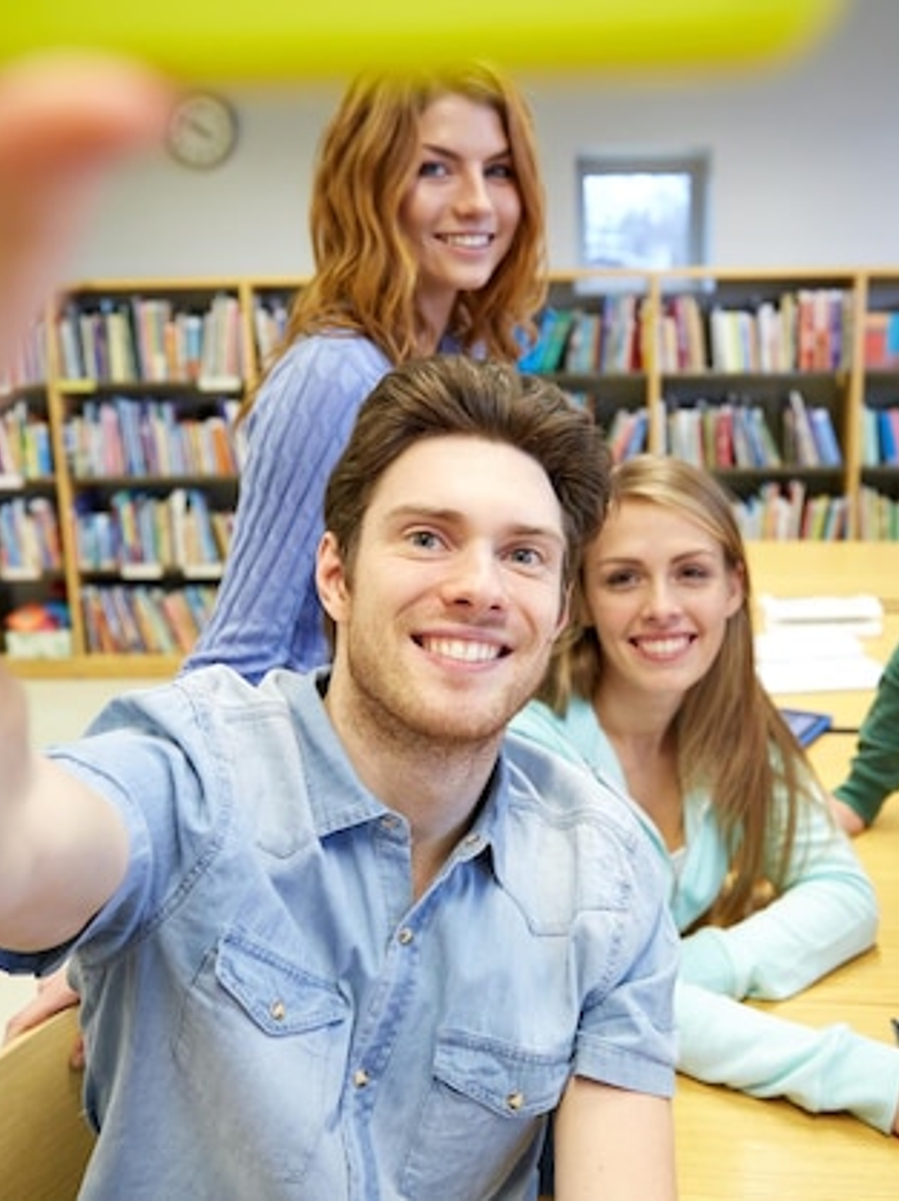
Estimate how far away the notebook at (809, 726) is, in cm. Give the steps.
Edges: (782, 719), (832, 719)
Real size ≈ 8.5 cm
Size in the image = 832 - 782 = 50 px
Focal length ≈ 1140 px
Distance = focal length · real size / size in the image = 1140 · 8.5 / 50 = 193.8 cm
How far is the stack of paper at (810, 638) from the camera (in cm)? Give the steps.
Edges: (755, 635), (881, 634)
Real size ≈ 27.0 cm
Size in the image = √((881 - 755)² + (635 - 634)²) = 126 px
Distance = focal length · real size / size in the image = 1140 · 27.0 / 126 = 244.3 cm
